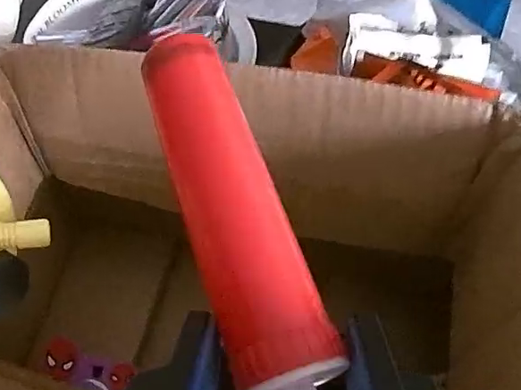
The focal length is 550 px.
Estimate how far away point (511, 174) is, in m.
0.178
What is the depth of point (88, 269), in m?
0.302
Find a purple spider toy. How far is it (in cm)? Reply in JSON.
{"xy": [87, 367], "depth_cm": 25.2}
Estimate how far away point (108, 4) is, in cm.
40.9
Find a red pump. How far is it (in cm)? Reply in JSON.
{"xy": [234, 215], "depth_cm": 12.2}
